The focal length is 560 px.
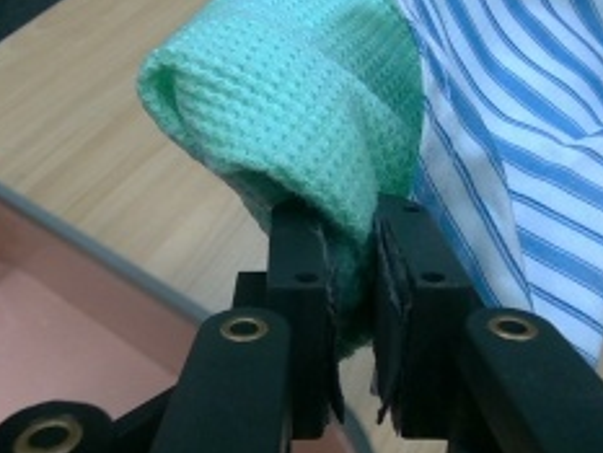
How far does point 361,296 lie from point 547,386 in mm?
45

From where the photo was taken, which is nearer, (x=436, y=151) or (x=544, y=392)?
(x=544, y=392)

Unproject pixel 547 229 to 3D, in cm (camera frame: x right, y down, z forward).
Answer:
(4.7, 0.1, 10.7)

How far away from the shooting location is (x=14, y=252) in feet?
0.98

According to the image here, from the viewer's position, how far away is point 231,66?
0.311 ft

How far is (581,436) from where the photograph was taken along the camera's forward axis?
2.13 inches

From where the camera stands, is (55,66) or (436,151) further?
(55,66)

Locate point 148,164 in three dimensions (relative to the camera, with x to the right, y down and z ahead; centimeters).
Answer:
(-9.7, -3.9, 36.0)

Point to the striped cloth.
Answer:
(557, 107)

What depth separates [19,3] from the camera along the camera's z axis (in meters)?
1.68

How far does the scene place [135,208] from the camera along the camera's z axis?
0.34 meters

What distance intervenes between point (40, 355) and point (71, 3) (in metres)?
0.32

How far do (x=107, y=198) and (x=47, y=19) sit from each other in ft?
0.69

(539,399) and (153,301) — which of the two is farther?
(153,301)

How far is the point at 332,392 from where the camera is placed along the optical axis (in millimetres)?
87

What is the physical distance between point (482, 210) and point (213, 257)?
0.729 ft

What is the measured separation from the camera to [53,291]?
11.83 inches

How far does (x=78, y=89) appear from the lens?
0.41 m
